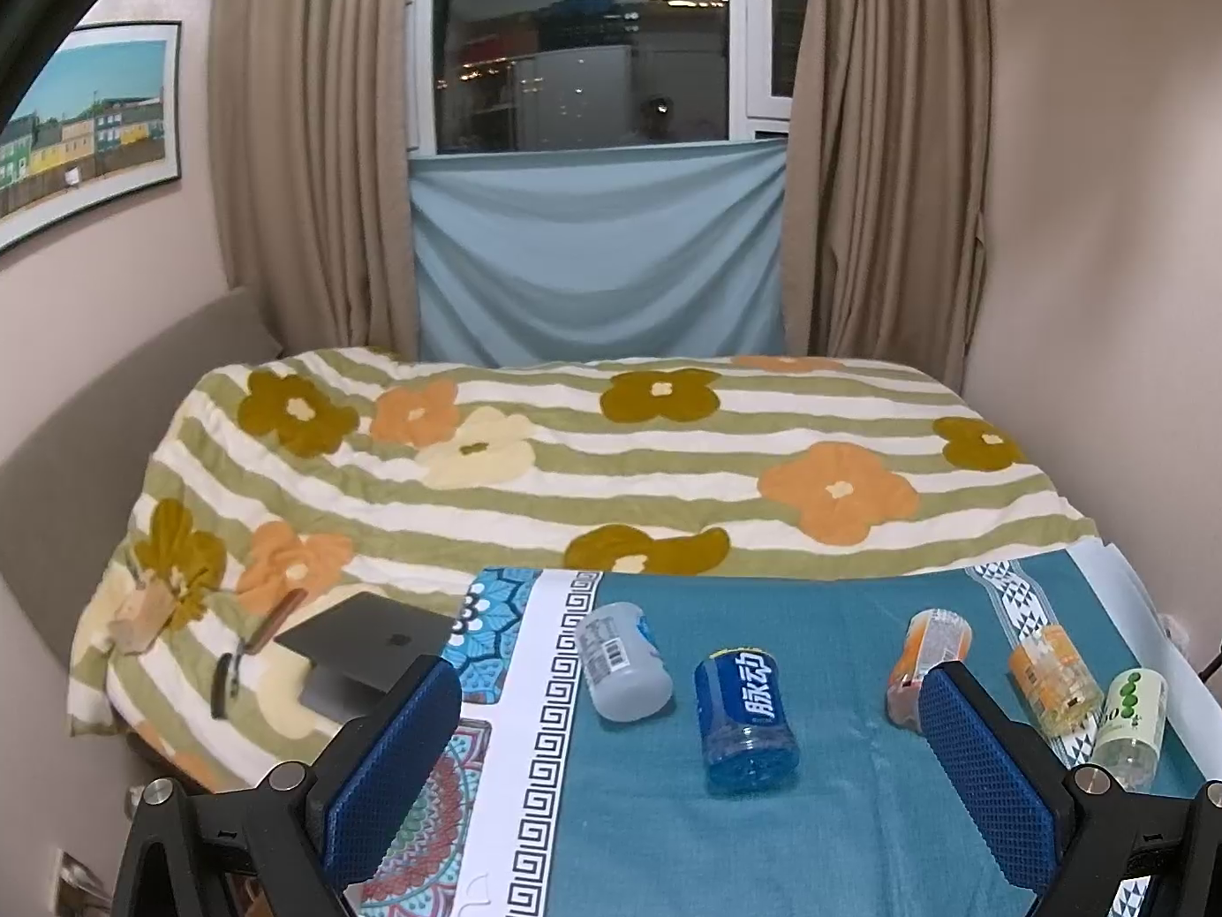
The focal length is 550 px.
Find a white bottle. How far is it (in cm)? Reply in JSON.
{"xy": [630, 684], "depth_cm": 36.4}
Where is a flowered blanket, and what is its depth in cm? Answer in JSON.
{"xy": [335, 477], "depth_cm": 93.3}
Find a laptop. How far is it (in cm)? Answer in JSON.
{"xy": [365, 640], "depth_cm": 59.0}
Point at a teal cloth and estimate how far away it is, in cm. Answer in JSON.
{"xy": [841, 904], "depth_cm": 27.2}
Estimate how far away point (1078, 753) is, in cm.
33.7
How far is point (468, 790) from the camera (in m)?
0.34
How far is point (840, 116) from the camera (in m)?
1.14
